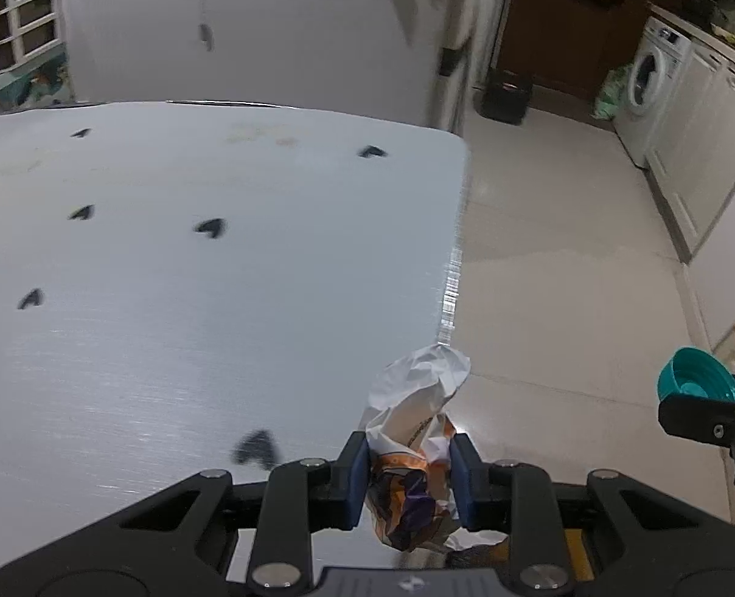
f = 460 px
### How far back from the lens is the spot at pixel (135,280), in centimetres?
33.5 centimetres, roughly.

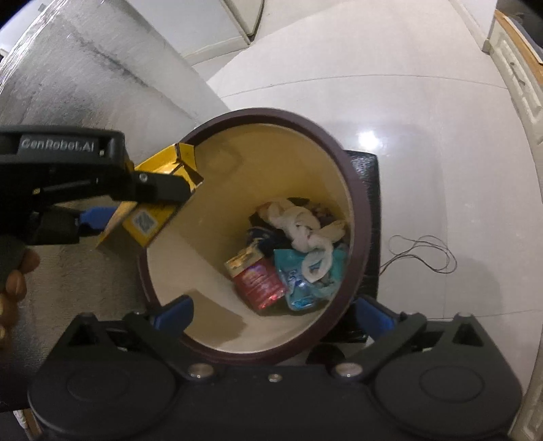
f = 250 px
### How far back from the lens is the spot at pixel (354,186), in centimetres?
18.5 centimetres, roughly.

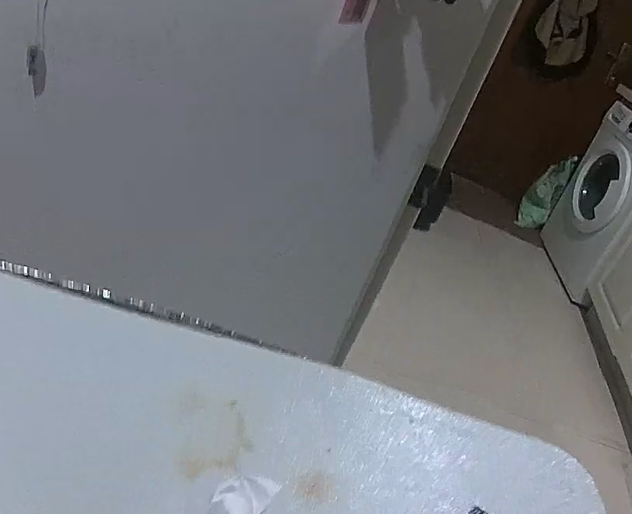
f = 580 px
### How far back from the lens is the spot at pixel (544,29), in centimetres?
255.6 centimetres, roughly.

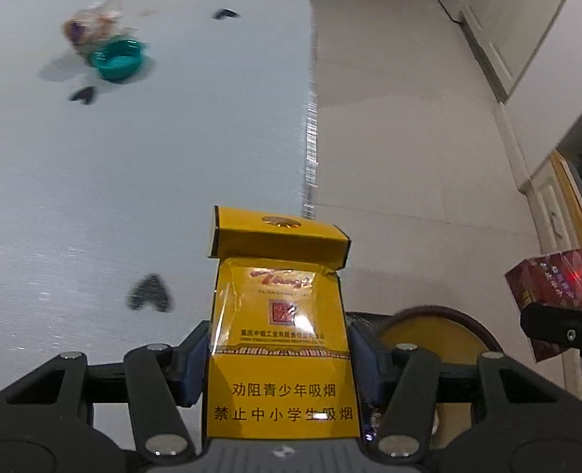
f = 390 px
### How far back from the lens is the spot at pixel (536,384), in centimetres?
7.5 centimetres, roughly.

